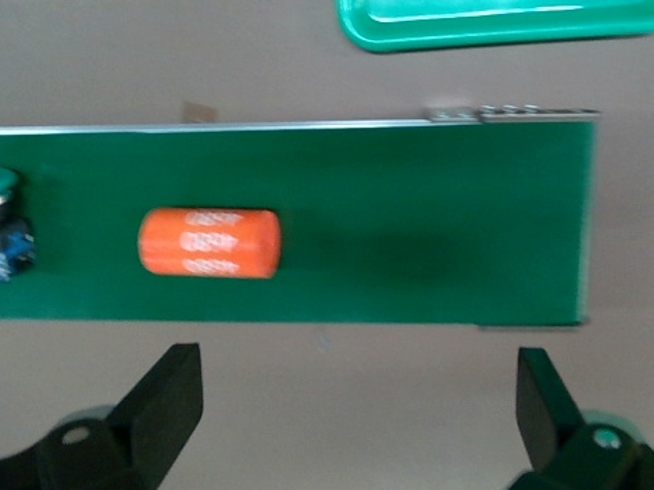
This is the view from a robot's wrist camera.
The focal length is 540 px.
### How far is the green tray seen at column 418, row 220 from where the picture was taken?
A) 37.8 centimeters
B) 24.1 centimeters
A

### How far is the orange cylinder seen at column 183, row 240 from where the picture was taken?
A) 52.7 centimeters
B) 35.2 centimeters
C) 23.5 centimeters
B

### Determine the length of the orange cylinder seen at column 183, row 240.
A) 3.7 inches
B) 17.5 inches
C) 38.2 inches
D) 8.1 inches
A

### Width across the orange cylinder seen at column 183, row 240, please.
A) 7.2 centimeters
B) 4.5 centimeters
B

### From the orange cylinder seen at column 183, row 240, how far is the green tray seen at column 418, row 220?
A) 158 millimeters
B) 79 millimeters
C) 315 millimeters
A

